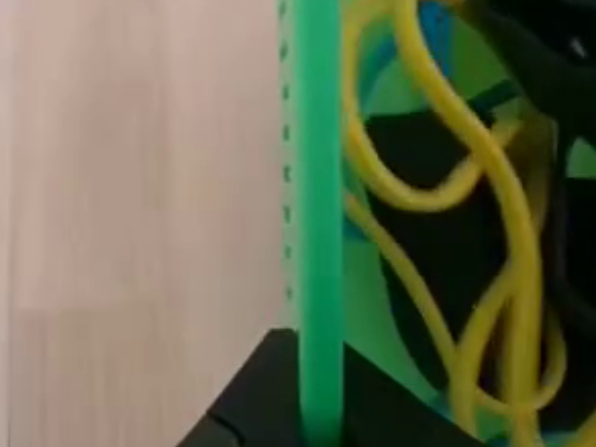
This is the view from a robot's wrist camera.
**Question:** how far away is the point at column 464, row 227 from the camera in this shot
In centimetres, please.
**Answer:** 15.7

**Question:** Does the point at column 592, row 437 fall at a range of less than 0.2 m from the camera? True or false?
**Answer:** true

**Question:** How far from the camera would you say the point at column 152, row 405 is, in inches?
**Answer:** 6.4

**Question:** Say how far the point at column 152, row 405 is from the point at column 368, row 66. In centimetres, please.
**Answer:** 10.0

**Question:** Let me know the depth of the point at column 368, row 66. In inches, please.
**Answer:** 6.6

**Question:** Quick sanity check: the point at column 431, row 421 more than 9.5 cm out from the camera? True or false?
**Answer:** false

